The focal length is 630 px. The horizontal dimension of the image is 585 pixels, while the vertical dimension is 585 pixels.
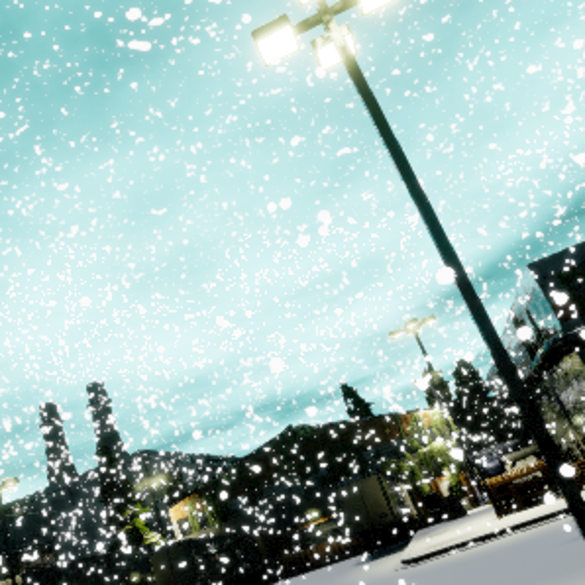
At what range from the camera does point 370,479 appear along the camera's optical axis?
3574 centimetres

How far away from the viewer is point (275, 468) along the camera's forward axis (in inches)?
2057

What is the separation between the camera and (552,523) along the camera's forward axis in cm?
2501

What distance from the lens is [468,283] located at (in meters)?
8.65

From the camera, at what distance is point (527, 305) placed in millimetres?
39298

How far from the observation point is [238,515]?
171ft

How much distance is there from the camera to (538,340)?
40663 mm

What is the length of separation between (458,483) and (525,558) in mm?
30651

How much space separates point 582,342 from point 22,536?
40.8 meters

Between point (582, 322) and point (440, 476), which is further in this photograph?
point (440, 476)

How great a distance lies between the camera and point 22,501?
71957 mm

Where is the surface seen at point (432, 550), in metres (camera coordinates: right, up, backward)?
(5.49, -10.42, -26.49)

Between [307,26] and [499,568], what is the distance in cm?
1598

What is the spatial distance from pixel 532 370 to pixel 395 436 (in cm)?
1517

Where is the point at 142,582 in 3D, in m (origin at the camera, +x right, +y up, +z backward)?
(-11.17, -20.97, -45.10)

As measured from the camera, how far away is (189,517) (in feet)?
173

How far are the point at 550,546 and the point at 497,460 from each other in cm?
2532

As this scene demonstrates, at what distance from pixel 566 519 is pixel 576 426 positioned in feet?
61.5

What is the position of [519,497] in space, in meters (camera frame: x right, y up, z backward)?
(10.30, -9.49, -30.80)
